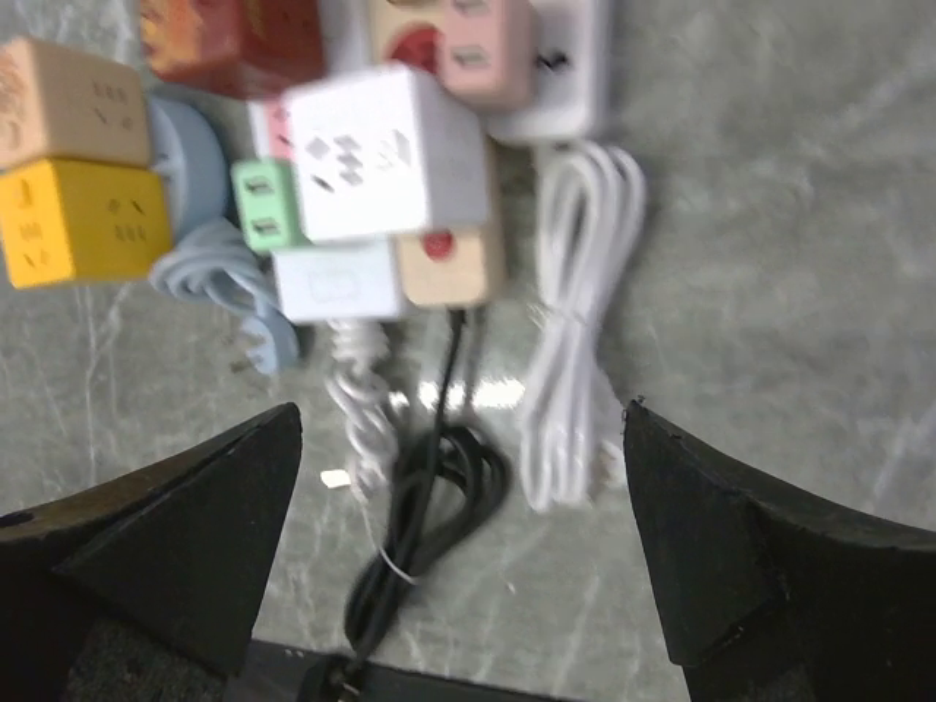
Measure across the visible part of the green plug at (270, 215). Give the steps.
Real size ≈ 3.9 cm
Edge pixels: (258, 160), (278, 249)
Size in pixels = √((278 − 258)² + (249 − 160)²) = 91 px
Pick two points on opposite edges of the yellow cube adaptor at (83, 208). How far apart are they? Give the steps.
Real size ≈ 6.1 cm
Edge pixels: (80, 161), (90, 281)
Size in pixels = √((90 − 80)² + (281 − 161)²) = 120 px
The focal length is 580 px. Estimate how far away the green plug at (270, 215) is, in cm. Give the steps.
Distance = focal length × real size / size in pixels = 580 × 3.9 / 91 = 24.9 cm
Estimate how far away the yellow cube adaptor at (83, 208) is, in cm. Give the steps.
Distance = focal length × real size / size in pixels = 580 × 6.1 / 120 = 29.5 cm
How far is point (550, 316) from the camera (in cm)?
26.4
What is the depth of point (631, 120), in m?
0.26
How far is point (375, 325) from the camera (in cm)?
31.9
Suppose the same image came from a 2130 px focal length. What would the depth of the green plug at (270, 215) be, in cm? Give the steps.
Distance = focal length × real size / size in pixels = 2130 × 3.9 / 91 = 91.3 cm
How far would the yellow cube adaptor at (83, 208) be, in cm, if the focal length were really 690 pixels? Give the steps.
Distance = focal length × real size / size in pixels = 690 × 6.1 / 120 = 35.1 cm
